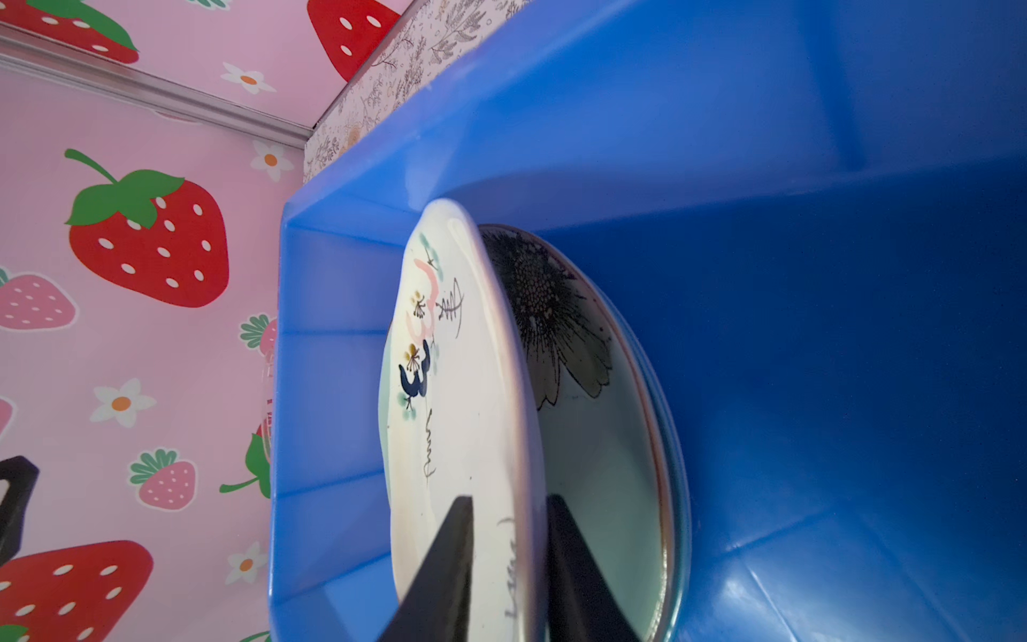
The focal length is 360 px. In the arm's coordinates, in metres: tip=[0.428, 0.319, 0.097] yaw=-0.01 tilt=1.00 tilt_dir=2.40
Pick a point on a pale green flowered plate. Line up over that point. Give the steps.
Pale green flowered plate: at (584, 399)
Going straight down, the gripper lands at: (585, 488)
Offset right in the image: about 0.001 m
Offset up in the image: about 0.027 m
Image right, in the arm's axes = (cos(yaw), sin(yaw)) = (cos(-0.01), sin(-0.01)) = (1.000, -0.010)
Image up, in the arm's axes = (-sin(yaw), cos(yaw)) = (0.010, 1.000)
Move = offset right * image right + offset up * image up = 0.001 * (1.000, -0.010) + 0.027 * (0.010, 1.000) = (0.001, 0.027) m
Goal = tip + move = (0.428, 0.319) + (0.001, 0.027) = (0.429, 0.346) m
Distance to move = sqrt(0.001^2 + 0.027^2) = 0.027 m
Lined up before the move (within 0.02 m)? 0.027 >= 0.02, so no
